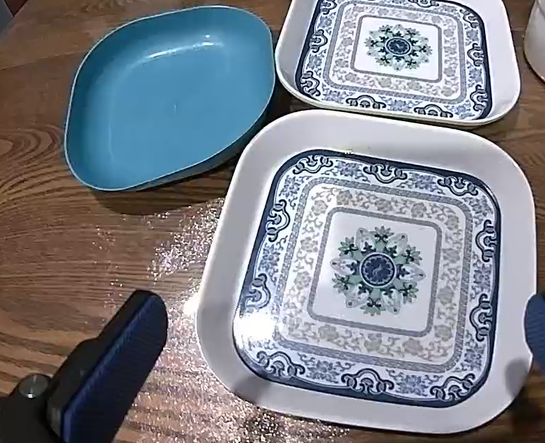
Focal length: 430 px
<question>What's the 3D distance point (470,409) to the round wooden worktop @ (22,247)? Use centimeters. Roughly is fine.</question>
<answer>approx. 26 centimeters</answer>
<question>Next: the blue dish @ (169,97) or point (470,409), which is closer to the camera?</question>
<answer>point (470,409)</answer>
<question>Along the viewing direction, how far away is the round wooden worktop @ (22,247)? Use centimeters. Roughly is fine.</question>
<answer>approx. 23 centimeters</answer>
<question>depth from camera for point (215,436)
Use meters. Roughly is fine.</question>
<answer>approx. 0.18 meters</answer>
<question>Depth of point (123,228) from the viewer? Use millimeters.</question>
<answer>approx. 228 millimeters</answer>
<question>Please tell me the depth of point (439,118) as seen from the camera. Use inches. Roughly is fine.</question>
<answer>approx. 8 inches</answer>
